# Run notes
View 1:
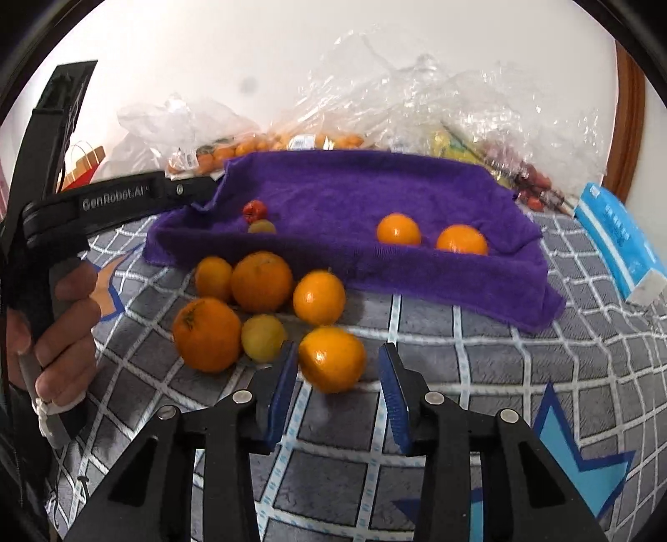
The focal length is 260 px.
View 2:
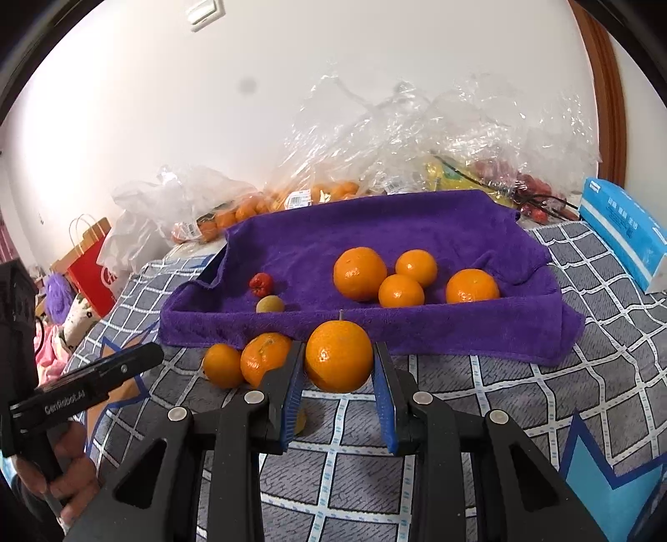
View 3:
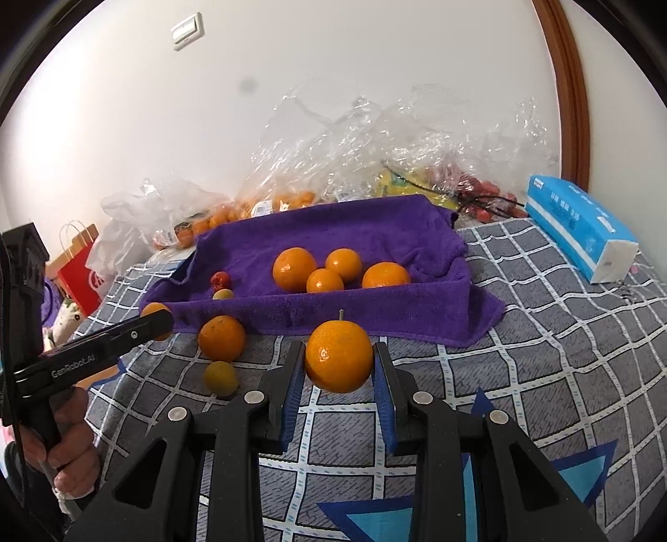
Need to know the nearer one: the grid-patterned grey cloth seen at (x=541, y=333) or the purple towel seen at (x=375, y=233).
The grid-patterned grey cloth.
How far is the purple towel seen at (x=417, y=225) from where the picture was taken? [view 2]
0.30 meters.
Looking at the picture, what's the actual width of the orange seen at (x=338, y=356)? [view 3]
0.03 meters.
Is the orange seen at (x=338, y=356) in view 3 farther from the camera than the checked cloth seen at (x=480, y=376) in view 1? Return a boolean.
False
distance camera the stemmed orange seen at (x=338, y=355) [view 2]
0.10 meters.
